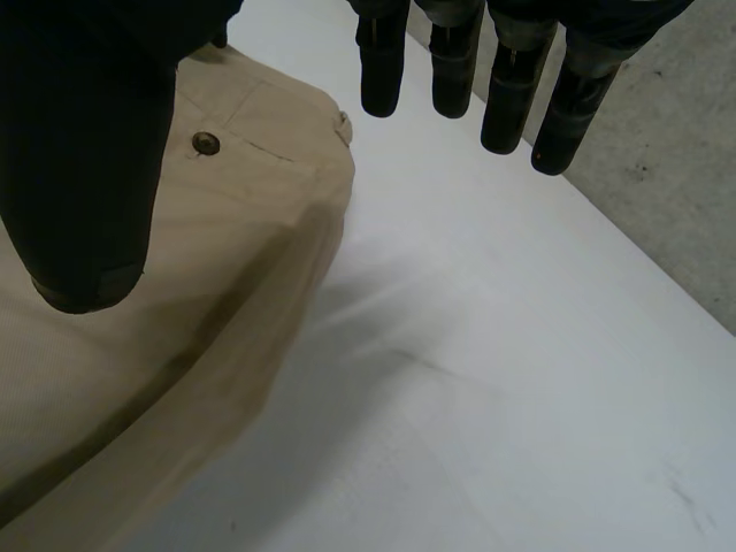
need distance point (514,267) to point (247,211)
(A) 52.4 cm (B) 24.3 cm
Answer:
B
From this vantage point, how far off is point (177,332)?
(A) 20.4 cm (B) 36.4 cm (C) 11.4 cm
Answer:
A
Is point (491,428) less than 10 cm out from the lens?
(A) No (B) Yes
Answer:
A
